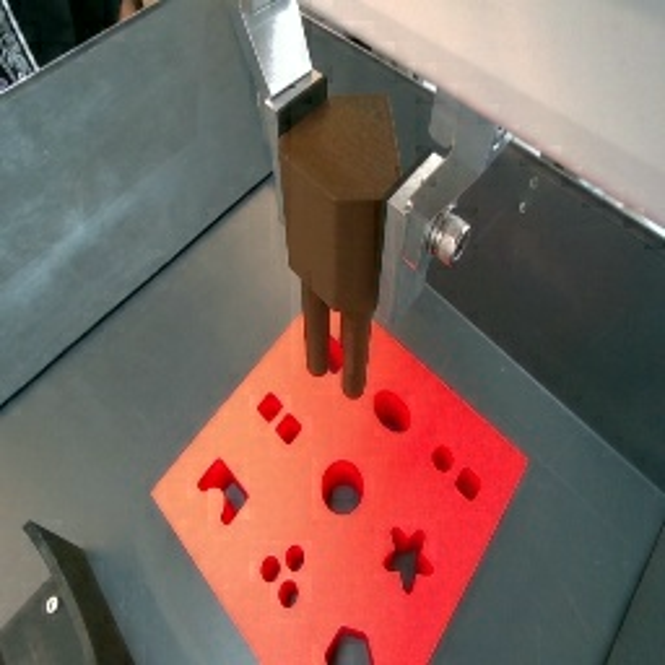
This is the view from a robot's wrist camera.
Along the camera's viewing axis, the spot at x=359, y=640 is 12.7 in out.
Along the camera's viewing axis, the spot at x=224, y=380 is 17.5 in out.
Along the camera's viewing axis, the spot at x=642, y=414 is 13.7 in out.
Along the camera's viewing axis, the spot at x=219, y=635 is 13.4 in out.
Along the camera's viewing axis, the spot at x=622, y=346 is 13.1 in out.
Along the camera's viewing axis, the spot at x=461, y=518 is 12.7 in out.
